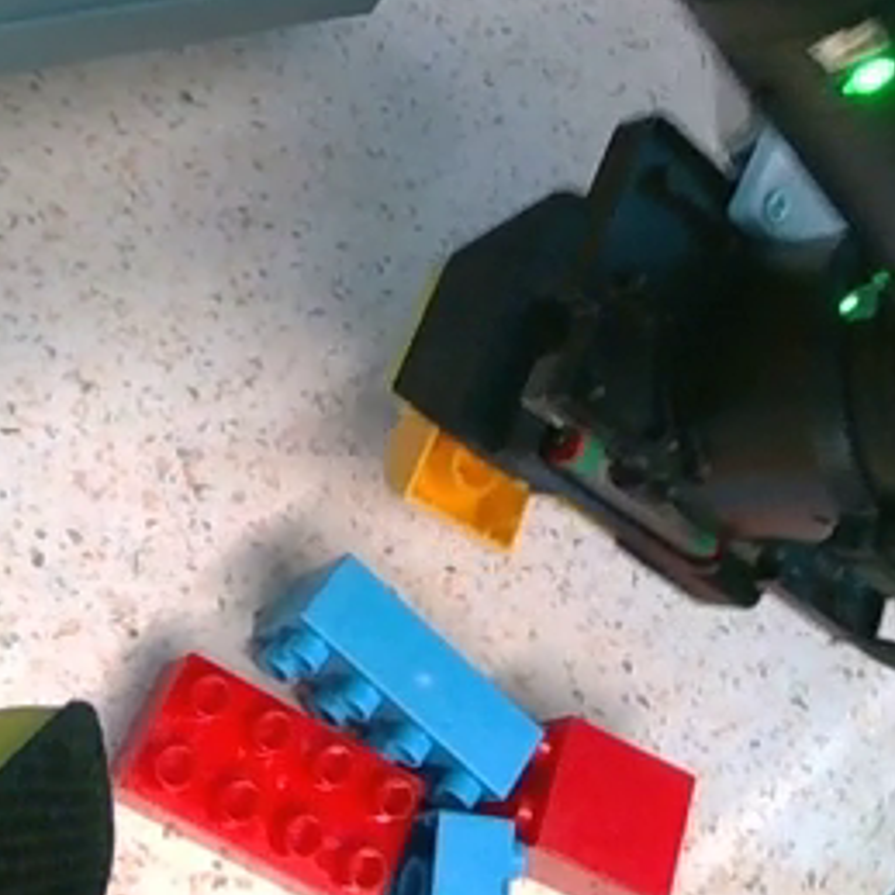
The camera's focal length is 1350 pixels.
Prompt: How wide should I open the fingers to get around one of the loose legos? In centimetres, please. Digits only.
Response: 3.3

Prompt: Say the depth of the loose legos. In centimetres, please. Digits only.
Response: 29.0

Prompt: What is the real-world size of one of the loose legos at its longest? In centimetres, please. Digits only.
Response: 6.6

